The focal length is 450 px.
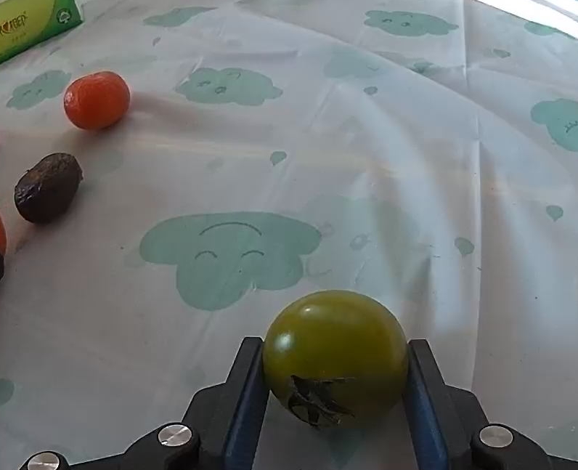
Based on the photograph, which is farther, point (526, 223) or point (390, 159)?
point (390, 159)

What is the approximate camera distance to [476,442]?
7.2cm

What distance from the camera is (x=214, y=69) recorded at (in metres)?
0.258

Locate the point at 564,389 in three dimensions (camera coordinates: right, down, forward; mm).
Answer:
(81, 47, 109)

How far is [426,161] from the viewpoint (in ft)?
0.591

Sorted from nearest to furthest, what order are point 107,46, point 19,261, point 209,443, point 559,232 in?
1. point 209,443
2. point 559,232
3. point 19,261
4. point 107,46

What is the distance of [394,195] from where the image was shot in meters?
0.171

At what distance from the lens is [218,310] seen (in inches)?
5.82

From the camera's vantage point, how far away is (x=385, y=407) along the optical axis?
0.342 feet

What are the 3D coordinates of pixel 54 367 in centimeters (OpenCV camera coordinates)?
(-8.5, 4.7, 14.0)

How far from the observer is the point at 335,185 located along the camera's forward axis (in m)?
0.179

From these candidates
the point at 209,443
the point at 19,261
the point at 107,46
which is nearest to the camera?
the point at 209,443

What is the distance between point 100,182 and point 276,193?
0.090 meters

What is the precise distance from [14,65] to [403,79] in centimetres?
35.0

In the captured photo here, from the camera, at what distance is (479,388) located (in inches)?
4.55

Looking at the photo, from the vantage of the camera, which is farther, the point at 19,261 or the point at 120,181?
the point at 120,181

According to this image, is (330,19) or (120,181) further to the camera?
(330,19)

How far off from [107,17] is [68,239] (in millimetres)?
296

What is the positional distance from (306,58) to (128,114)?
0.360ft

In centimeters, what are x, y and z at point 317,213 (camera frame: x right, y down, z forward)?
(1.1, -0.8, 17.0)

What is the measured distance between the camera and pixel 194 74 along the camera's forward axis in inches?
10.16

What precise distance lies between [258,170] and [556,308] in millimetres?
130

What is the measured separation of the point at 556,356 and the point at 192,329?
0.118 m
